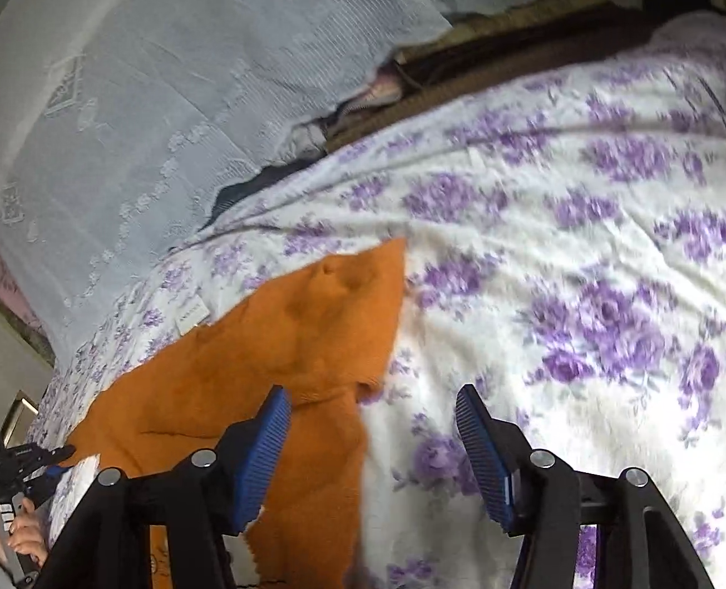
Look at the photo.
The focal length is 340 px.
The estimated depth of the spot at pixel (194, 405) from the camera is 0.225 metres.
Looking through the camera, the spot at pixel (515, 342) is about 0.141 metres away.
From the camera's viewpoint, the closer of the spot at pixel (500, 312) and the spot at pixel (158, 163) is the spot at pixel (500, 312).
